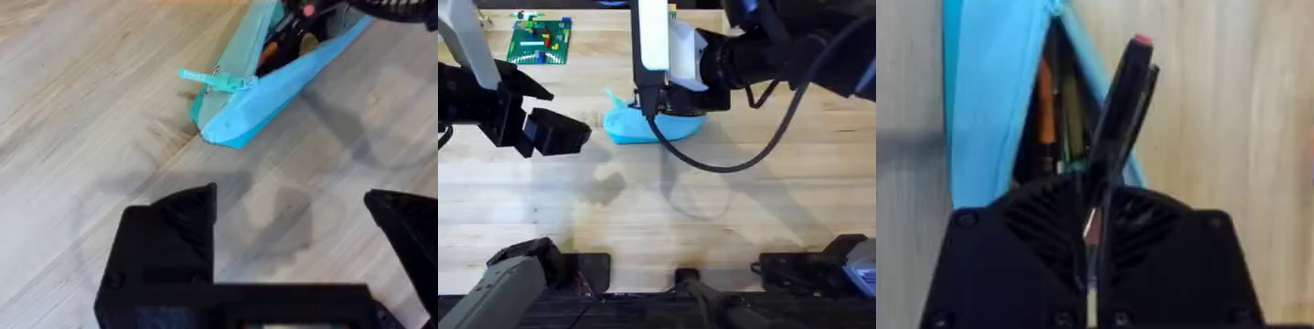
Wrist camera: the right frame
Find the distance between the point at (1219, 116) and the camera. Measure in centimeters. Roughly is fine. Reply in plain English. The point at (1219, 116) is at a depth of 43 cm.
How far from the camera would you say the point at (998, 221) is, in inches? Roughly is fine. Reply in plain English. The depth of the point at (998, 221) is 6 in.
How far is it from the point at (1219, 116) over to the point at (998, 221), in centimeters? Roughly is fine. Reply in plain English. The distance from the point at (1219, 116) to the point at (998, 221) is 31 cm.
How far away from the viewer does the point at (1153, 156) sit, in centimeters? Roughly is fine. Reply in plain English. Along the camera's viewing axis, the point at (1153, 156) is 40 cm out.
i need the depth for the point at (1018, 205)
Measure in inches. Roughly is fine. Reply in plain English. From where the picture was taken, the point at (1018, 205) is about 7 in away.
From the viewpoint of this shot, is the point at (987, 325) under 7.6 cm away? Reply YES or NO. NO.
